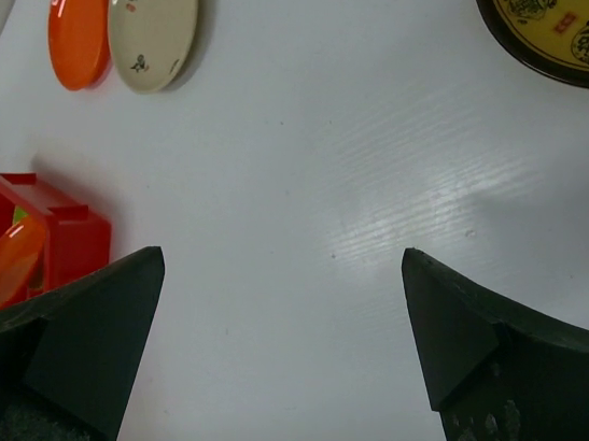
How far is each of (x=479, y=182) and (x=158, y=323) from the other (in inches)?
14.56

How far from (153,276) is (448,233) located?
0.585 ft

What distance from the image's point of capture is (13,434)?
0.075m

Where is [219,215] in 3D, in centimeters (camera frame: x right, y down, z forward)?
(-6.8, -0.5, 38.5)

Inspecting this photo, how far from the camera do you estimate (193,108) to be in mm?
394

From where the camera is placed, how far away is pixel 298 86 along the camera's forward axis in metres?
0.312

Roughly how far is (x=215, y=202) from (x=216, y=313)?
10.5cm

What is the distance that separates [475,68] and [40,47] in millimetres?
631

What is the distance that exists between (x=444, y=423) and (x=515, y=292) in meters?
0.149

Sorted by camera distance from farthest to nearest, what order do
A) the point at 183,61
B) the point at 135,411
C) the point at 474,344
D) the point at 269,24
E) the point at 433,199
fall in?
1. the point at 135,411
2. the point at 183,61
3. the point at 269,24
4. the point at 433,199
5. the point at 474,344

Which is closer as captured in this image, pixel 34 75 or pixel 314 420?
pixel 314 420

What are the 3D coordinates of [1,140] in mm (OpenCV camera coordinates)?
(-528, -144, 750)

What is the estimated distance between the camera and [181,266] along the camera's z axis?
0.431 meters

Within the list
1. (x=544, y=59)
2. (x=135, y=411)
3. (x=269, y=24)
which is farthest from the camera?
(x=135, y=411)

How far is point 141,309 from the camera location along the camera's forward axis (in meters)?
0.131

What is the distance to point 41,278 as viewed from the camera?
0.557m

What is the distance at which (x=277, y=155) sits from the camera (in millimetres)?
333

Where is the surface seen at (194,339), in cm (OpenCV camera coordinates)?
(-10.1, 11.9, 42.9)

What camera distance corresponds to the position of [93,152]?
1.741 feet

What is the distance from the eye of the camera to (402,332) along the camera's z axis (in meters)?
0.279

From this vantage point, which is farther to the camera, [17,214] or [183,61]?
[17,214]

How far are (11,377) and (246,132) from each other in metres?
0.297

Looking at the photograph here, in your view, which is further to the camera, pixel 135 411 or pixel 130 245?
pixel 135 411
